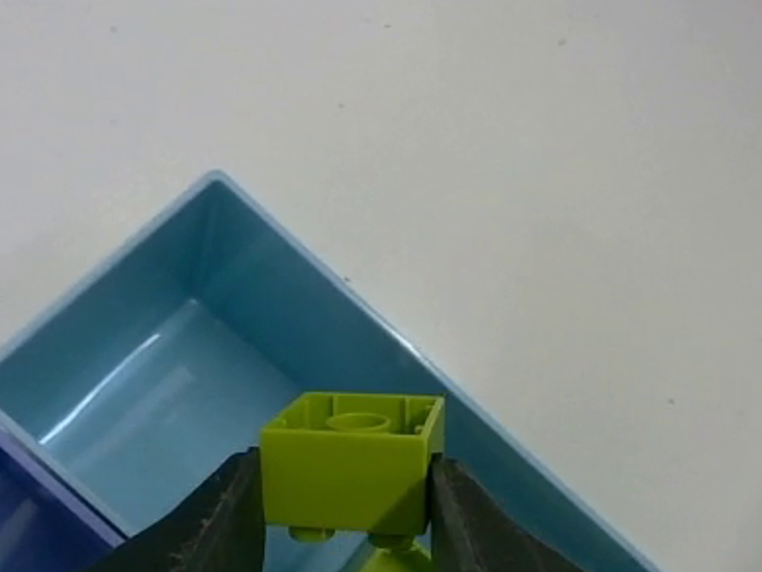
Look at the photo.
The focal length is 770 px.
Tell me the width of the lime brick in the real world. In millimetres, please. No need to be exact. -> around 31 millimeters
